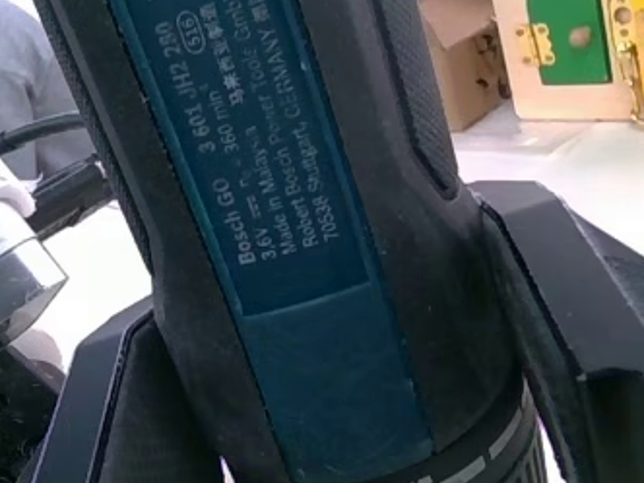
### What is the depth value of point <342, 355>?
7.2 cm.

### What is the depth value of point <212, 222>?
6.7 cm.

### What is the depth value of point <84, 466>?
6.3 cm.

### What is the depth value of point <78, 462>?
6.4 cm.

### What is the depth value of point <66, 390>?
7.4 cm.

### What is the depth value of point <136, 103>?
6.3 cm.

